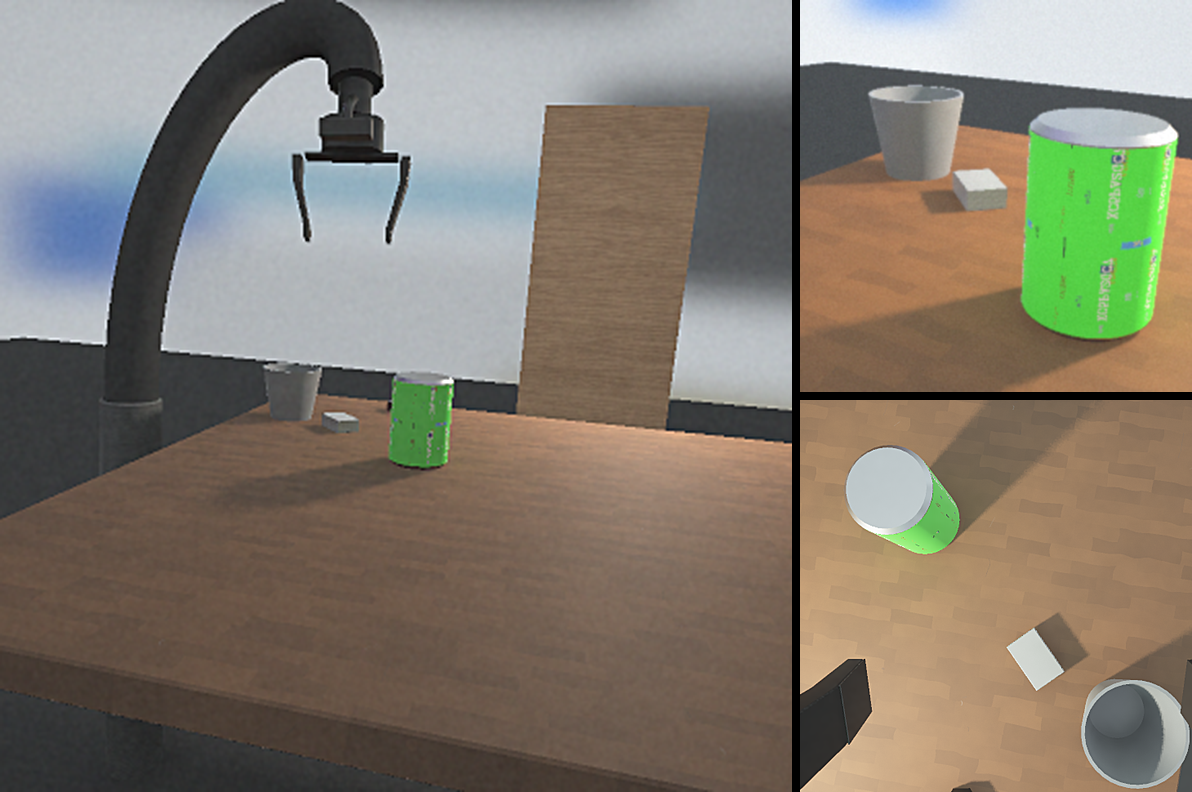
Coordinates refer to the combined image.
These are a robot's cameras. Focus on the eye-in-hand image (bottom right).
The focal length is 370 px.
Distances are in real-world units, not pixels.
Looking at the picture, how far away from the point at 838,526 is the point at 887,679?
0.586 ft

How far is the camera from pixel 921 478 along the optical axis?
30.0 cm

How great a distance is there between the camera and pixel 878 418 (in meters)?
0.423

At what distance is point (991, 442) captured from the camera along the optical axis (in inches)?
16.03

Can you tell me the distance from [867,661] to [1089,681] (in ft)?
0.792

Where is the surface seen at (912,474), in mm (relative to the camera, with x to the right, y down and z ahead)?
(-67, -97, 301)

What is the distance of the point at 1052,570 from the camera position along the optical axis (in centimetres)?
39.4

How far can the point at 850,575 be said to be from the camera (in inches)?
16.51

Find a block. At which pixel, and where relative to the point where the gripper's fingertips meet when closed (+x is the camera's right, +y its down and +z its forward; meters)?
(1035,659), offset (0.031, 0.034, 0.250)

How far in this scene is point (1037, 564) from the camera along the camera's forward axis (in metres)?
0.396

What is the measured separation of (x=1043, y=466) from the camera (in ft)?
1.311

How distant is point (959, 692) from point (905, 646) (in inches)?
3.03

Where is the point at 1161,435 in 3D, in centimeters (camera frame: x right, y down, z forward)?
(17.8, -17.2, 38.6)

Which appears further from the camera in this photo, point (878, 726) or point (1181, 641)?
point (878, 726)

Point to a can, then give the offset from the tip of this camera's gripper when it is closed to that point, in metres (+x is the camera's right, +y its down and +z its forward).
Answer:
(900,499), offset (-0.086, -0.107, 0.177)

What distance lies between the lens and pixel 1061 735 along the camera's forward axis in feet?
1.267

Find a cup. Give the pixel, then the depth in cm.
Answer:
[1134,732], 37.3 cm

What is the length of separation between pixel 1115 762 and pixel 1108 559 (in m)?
0.200

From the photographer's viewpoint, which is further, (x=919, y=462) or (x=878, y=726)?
(x=878, y=726)

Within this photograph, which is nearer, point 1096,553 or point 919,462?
point 919,462
